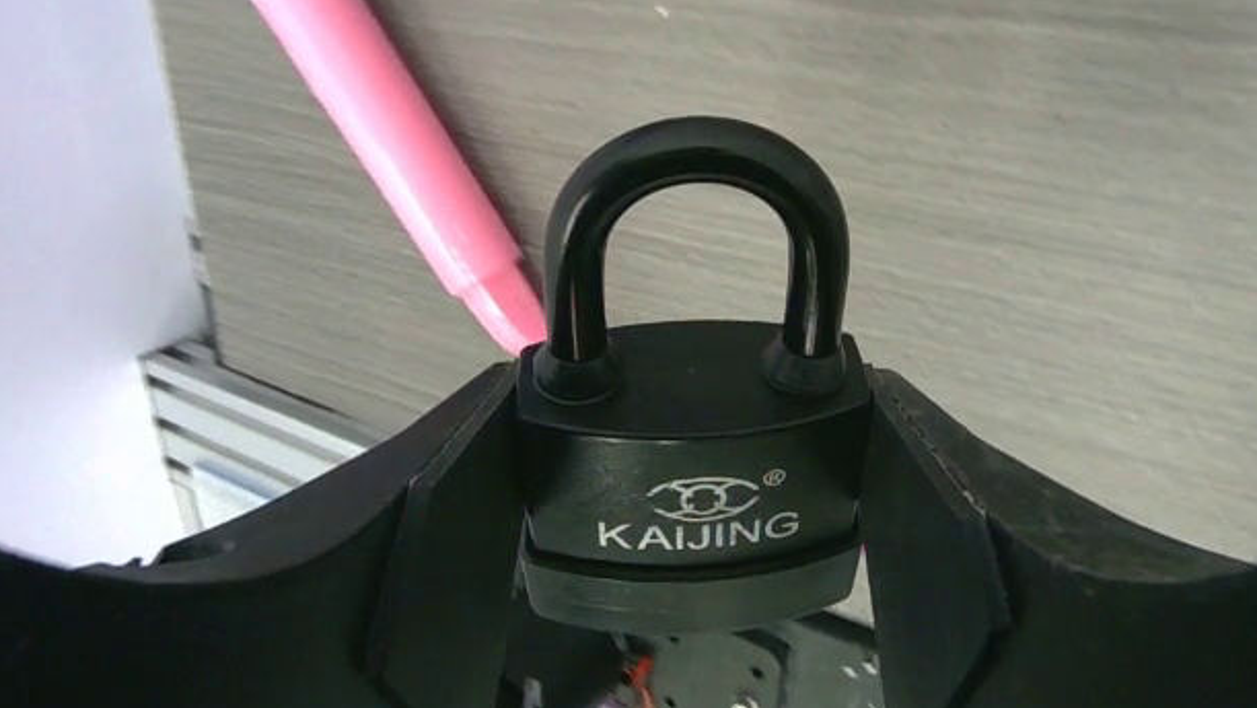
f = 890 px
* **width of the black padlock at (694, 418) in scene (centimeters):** 5.2
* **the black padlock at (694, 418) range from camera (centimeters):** 12.4
